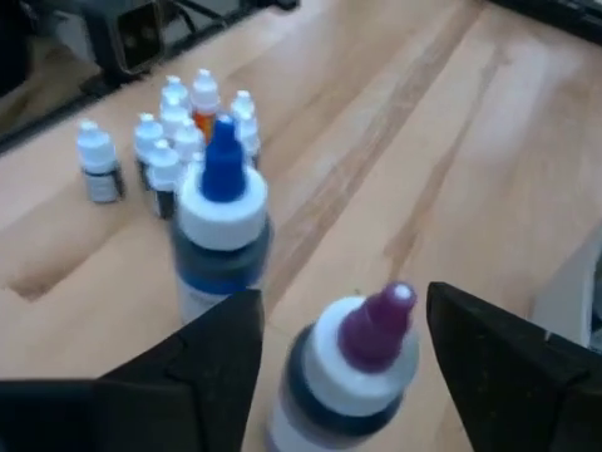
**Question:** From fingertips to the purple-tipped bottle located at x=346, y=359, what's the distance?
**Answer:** Roughly 1.8 centimeters.

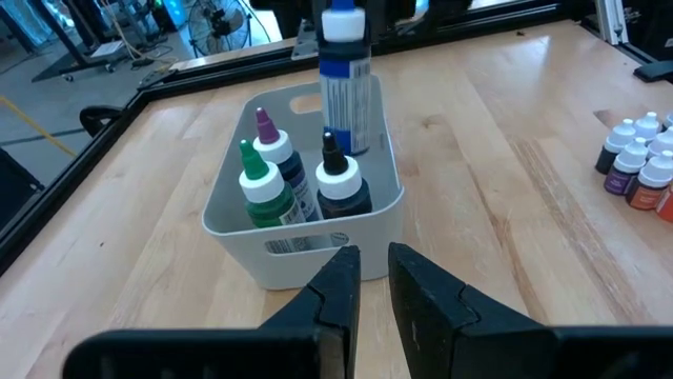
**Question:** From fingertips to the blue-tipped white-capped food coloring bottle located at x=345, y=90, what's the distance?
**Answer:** Roughly 14.2 centimeters.

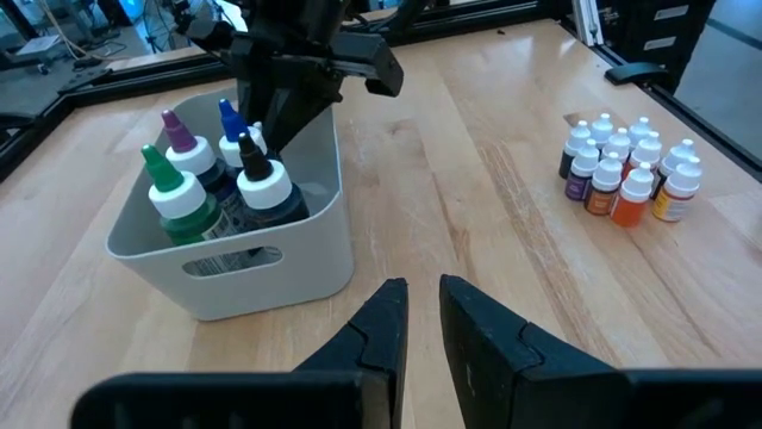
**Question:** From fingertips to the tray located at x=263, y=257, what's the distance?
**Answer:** Roughly 14.8 centimeters.

